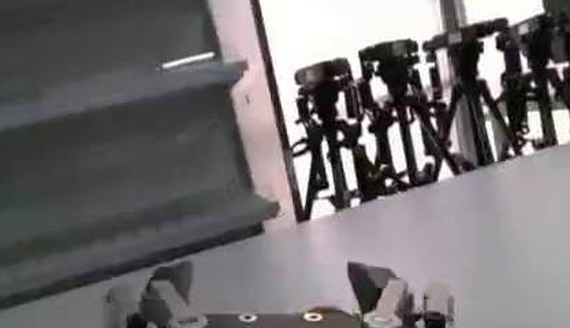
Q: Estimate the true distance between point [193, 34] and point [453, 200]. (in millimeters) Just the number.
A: 1067
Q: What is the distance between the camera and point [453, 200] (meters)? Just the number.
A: 0.646
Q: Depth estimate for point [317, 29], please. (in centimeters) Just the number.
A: 174.7
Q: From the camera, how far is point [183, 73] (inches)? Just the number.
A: 41.0
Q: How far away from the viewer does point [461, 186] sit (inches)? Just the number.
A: 27.6
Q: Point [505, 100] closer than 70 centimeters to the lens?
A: no
